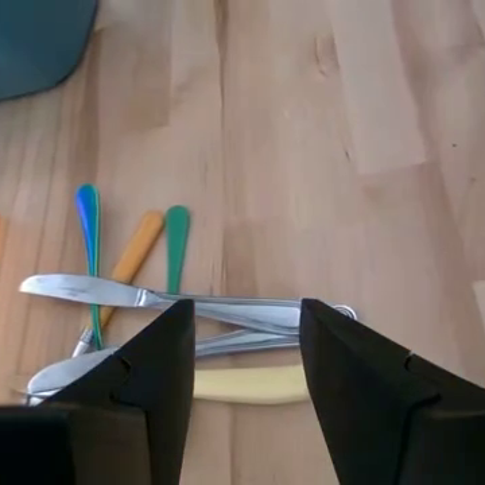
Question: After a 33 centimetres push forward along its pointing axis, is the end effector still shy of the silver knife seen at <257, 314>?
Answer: No

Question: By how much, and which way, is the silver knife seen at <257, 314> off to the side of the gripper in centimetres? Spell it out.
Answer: Two centimetres to the right

